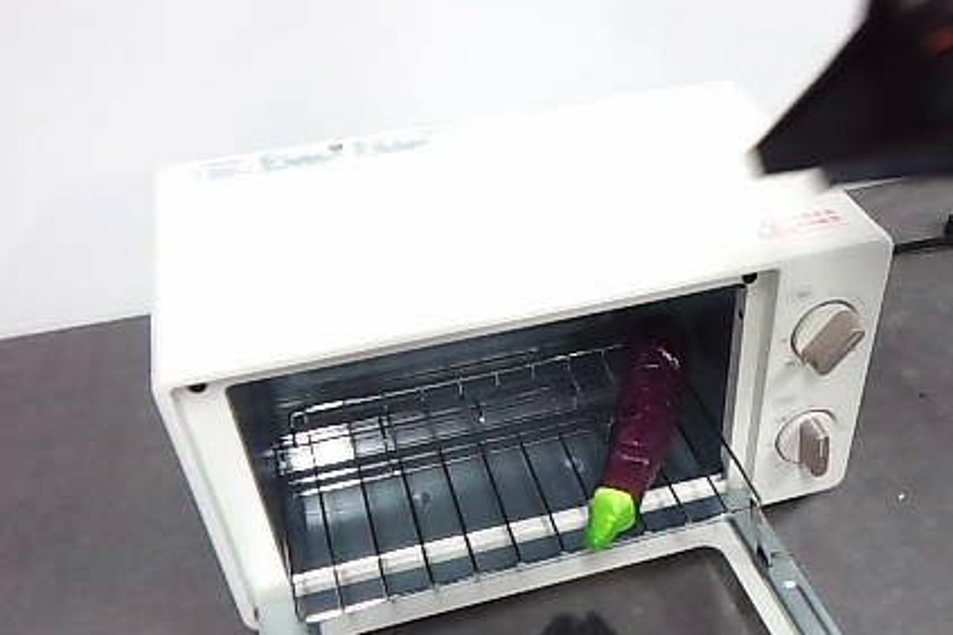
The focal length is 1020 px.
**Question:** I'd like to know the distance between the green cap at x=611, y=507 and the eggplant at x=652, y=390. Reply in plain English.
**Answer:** The 3D distance between the green cap at x=611, y=507 and the eggplant at x=652, y=390 comes to 7.2 centimeters.

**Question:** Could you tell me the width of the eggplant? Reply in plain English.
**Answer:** The true width of the eggplant is 3.2 centimeters.

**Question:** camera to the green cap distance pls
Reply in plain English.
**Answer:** The scene depth at the green cap is 52.1 centimeters.

